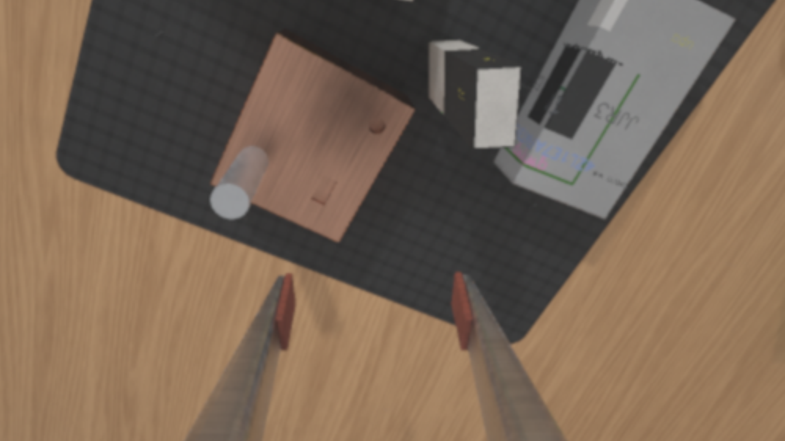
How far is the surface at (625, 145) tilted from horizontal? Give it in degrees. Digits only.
0

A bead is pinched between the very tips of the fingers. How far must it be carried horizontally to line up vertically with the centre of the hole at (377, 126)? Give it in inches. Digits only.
1.2

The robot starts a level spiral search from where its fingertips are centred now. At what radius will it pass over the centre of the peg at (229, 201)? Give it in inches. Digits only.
2.4

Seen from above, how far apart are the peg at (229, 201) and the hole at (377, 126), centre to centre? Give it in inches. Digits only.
2.7

